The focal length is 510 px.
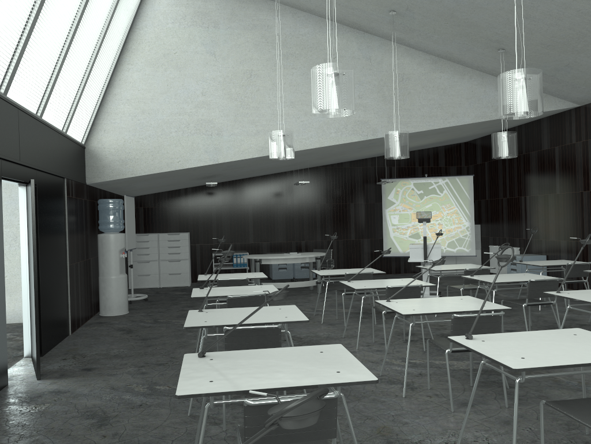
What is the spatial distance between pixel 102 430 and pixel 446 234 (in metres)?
9.30

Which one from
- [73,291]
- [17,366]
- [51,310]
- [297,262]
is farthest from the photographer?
[297,262]

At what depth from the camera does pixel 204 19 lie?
7932 millimetres

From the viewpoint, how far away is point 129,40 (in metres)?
7.72

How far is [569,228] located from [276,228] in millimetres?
6098

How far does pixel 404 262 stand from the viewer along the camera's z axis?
41.3 ft

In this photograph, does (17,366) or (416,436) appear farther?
(17,366)

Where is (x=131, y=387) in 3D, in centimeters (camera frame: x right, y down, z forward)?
(-140, 141, 436)

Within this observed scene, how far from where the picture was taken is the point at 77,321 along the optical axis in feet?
22.3

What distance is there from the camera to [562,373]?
8.77 feet

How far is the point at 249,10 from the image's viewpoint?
317 inches

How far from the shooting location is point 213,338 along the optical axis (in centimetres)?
611

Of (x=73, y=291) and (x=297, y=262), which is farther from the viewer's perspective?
(x=297, y=262)

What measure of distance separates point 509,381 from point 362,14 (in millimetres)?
5745

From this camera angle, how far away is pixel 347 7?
25.3 feet

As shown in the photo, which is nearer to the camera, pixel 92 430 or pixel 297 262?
pixel 92 430

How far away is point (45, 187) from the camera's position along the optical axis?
18.6ft

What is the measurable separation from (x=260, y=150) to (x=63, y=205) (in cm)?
298

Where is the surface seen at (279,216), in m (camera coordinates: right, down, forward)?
(-0.39, -0.13, 12.06)

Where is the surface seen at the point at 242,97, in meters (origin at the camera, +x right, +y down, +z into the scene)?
(-0.82, -1.93, 7.96)

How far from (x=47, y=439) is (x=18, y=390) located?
1.23 m

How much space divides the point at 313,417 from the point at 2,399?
13.4 ft

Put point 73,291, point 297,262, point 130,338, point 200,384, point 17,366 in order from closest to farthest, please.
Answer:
point 200,384 < point 17,366 < point 130,338 < point 73,291 < point 297,262
